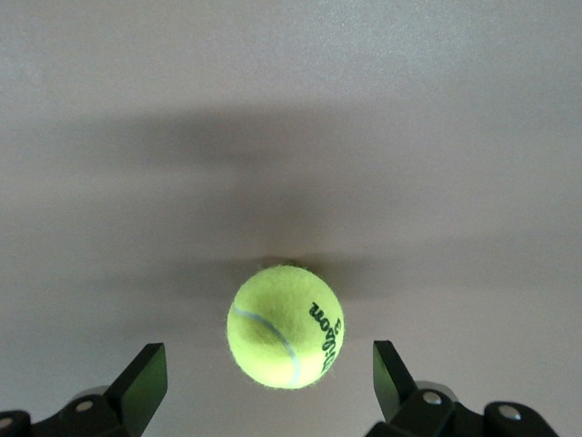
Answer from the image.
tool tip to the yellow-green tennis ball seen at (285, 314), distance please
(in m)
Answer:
0.022
